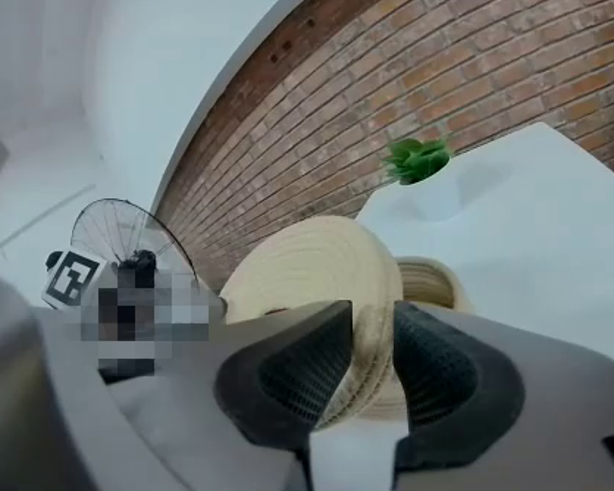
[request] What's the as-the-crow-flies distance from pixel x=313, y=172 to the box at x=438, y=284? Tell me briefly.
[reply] I'd say 78.7 centimeters.
